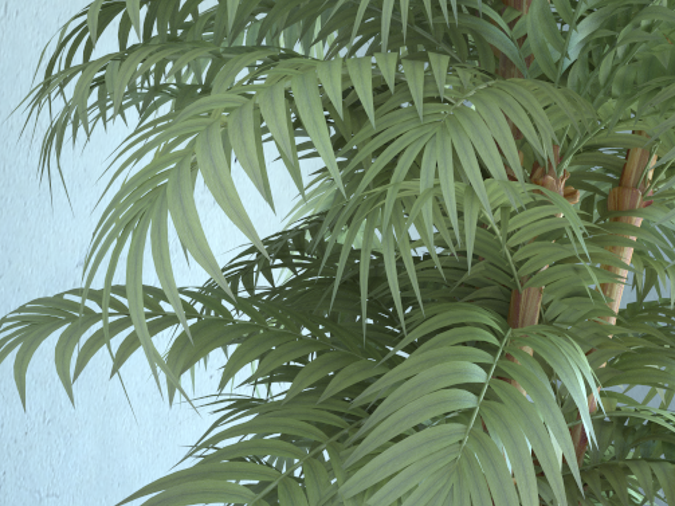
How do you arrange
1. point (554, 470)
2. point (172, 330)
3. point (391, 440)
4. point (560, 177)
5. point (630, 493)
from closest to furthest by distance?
1. point (554, 470)
2. point (391, 440)
3. point (560, 177)
4. point (630, 493)
5. point (172, 330)

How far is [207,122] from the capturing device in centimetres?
73

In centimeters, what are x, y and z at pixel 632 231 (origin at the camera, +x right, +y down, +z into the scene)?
(25, -2, 104)

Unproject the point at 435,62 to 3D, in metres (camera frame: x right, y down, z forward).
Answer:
(0.07, -0.13, 0.82)

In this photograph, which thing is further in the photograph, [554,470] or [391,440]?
[391,440]

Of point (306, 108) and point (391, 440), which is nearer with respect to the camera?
point (306, 108)

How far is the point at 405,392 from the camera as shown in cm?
82

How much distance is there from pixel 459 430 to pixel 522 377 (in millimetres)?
64

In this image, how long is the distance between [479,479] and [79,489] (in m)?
1.39

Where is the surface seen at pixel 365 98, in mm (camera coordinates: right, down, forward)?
(18, -98, 749)

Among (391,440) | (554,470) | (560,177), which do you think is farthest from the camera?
(560,177)

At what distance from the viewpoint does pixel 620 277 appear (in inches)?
40.3

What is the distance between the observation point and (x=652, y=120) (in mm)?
975

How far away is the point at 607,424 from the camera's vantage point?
111 cm

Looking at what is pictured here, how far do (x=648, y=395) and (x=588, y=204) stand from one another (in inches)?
16.1

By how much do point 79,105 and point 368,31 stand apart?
0.87 ft

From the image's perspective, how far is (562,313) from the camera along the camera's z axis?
3.35 ft

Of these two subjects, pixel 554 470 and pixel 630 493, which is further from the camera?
pixel 630 493

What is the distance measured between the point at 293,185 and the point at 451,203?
148cm

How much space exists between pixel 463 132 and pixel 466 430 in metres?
0.20

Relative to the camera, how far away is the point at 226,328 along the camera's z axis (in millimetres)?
912

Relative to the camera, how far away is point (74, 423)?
2014mm

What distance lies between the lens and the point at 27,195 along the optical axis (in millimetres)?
1894
